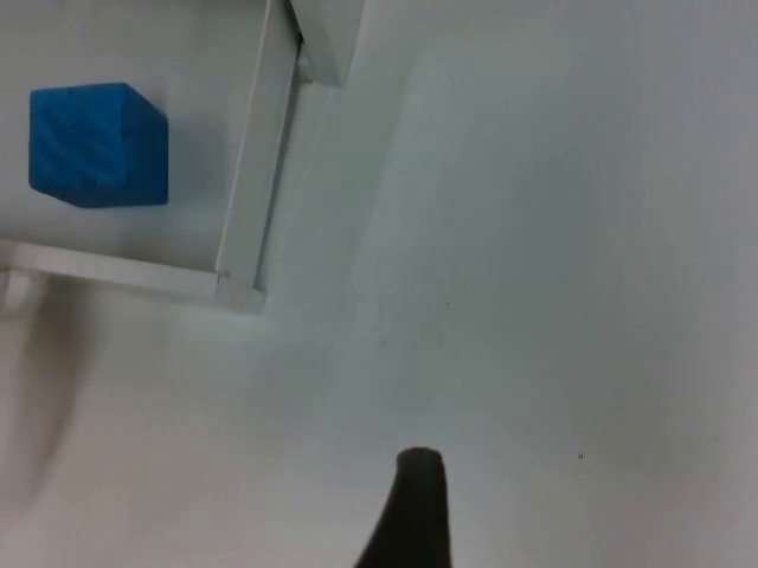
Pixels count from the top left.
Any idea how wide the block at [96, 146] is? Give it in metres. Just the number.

0.068

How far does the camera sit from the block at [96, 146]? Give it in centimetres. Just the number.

35.4

